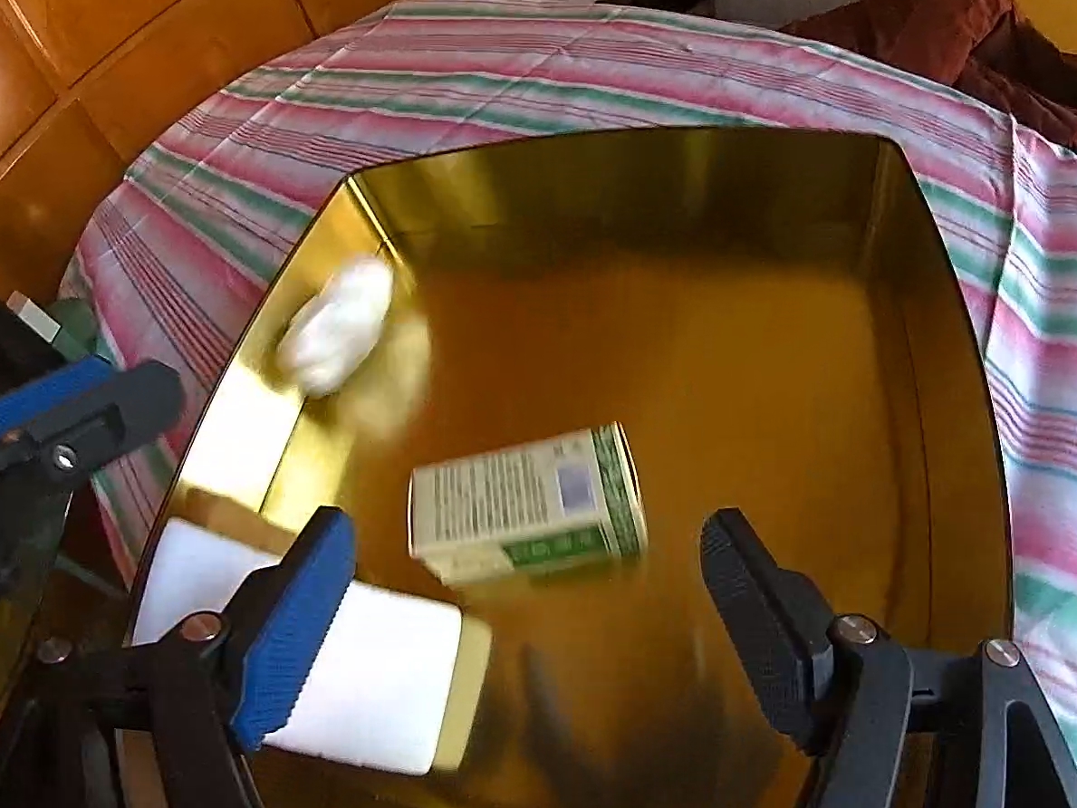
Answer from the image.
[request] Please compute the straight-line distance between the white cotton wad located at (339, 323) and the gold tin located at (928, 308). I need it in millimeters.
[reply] 233 mm
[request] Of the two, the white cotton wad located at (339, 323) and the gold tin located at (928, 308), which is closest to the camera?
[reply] the gold tin
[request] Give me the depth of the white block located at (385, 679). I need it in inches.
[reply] 5.7 in
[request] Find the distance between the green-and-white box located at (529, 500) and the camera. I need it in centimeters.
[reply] 16.4 cm
